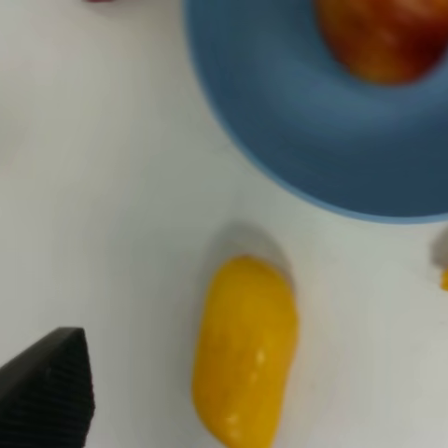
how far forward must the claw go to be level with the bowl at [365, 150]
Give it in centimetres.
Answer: Around 21.7 cm forward.
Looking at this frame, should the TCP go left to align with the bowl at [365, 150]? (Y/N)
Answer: N
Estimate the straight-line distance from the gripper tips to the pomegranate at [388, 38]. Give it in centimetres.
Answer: My estimate: 20.0 cm.
